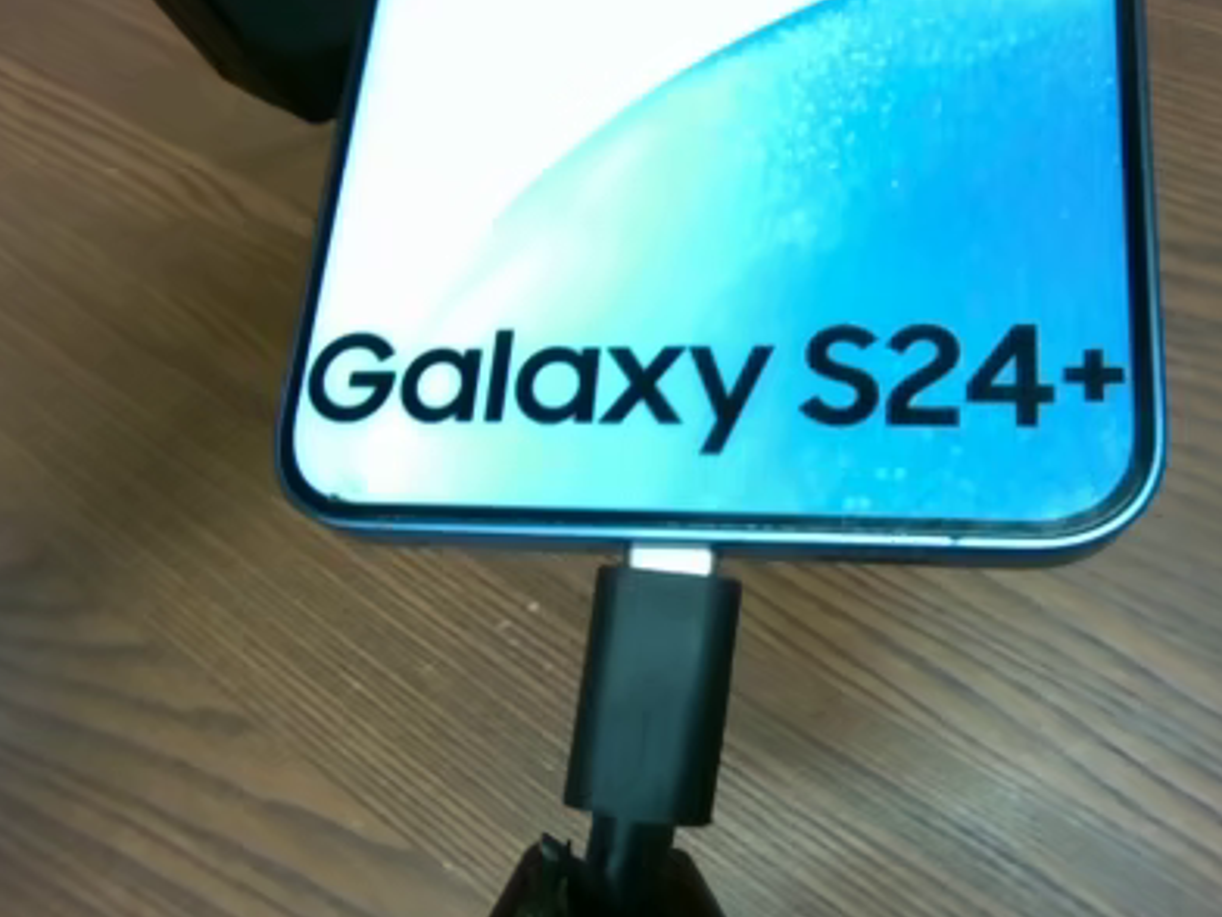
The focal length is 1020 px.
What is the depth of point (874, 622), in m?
0.292
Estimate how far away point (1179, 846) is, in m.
0.256
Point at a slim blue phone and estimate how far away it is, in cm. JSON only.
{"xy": [727, 310], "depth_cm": 8.6}
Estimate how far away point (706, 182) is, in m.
0.089
